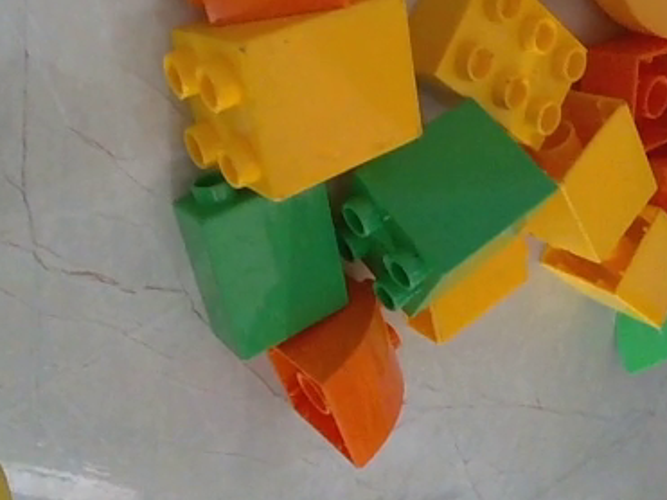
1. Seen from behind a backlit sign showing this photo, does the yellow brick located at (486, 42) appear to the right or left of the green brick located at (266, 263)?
Left
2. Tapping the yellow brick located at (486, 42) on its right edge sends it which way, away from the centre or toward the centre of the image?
Toward the centre
